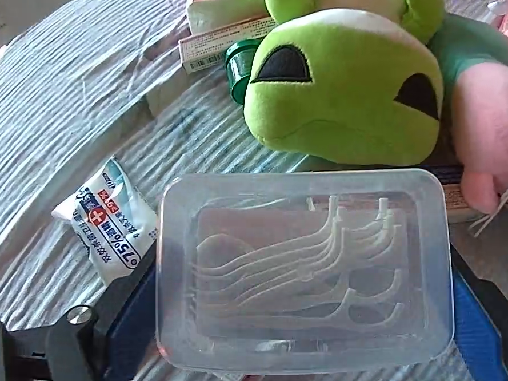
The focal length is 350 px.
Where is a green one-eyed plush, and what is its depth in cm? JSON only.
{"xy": [344, 87], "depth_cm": 19.8}
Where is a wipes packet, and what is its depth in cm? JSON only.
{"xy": [112, 219], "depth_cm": 21.8}
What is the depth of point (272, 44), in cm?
21.7
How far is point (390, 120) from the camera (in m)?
0.205
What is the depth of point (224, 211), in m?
0.103
